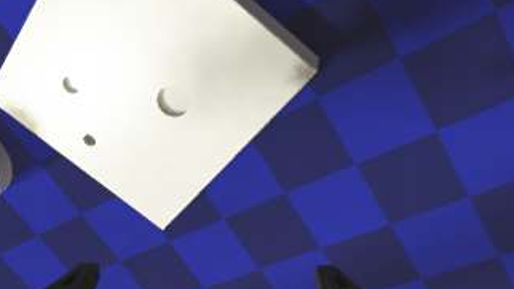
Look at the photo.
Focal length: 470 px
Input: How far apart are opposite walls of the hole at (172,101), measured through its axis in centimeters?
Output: approximately 2 centimetres
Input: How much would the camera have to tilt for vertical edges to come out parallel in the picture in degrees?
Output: approximately 62°
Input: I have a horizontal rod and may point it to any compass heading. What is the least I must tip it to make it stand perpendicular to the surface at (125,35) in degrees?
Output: approximately 90°
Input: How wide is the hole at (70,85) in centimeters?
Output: approximately 1 centimetre
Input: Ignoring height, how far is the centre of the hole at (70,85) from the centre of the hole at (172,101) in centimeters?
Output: approximately 6 centimetres
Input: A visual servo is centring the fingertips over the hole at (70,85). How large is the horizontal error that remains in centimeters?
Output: approximately 10 centimetres
